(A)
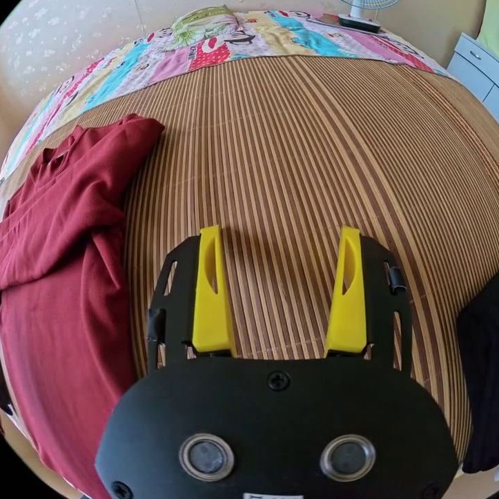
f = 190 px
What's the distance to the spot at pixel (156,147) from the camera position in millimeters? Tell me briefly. Somewhere near 236 mm.
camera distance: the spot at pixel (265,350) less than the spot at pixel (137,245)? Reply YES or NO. YES
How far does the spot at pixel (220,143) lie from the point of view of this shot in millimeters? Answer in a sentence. I'd estimate 212 mm.
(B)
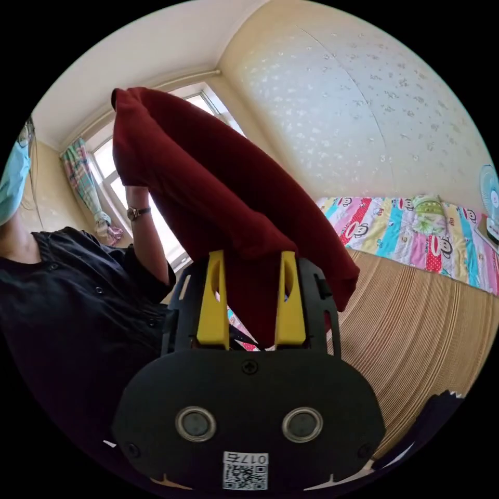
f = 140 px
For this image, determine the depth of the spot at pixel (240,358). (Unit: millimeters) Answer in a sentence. I'd estimate 47 mm.
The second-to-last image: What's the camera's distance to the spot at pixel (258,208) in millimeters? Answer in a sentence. It's 181 mm away.
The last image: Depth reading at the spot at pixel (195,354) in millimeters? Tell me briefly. Depth: 47 mm.
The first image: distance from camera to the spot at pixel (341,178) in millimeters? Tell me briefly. Estimated at 178 mm.
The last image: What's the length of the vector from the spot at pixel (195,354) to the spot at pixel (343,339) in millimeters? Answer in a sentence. The distance is about 742 mm.
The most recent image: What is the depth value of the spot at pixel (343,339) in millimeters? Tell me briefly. Roughly 511 mm.
